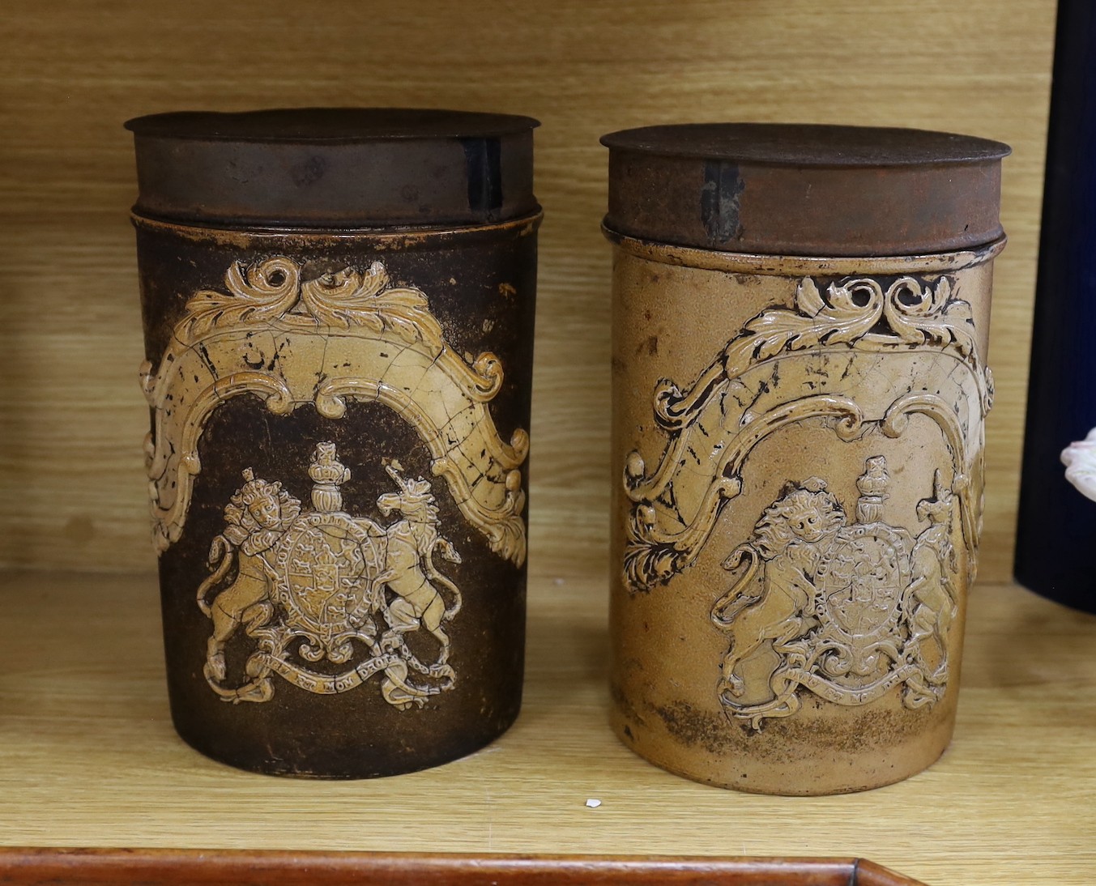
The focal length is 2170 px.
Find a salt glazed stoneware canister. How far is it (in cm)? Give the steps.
Pixel: (340, 426)
Edge pixels: (334, 108), (345, 777)
Size in the image = √((345 − 334)² + (777 − 108)²) = 669 px
True size ≈ 27.4 cm
Distance = focal length × true size ÷ size in the image = 2170 × 27.4 ÷ 669 = 88.9 cm
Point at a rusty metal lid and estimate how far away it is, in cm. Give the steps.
Pixel: (333, 167)
Edge pixels: (139, 167), (530, 167)
Size in the image = 530 − 139 = 391 px
True size ≈ 15.5 cm
Distance = focal length × true size ÷ size in the image = 2170 × 15.5 ÷ 391 = 86.0 cm
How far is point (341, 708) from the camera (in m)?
0.907
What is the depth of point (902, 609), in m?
0.893
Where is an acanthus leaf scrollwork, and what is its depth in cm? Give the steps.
Pixel: (326, 375)
Edge pixels: (168, 348), (526, 434)
Size in the image = √((526 − 168)² + (434 − 348)²) = 368 px
True size ≈ 14.9 cm
Distance = focal length × true size ÷ size in the image = 2170 × 14.9 ÷ 368 = 87.9 cm
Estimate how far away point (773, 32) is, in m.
1.062
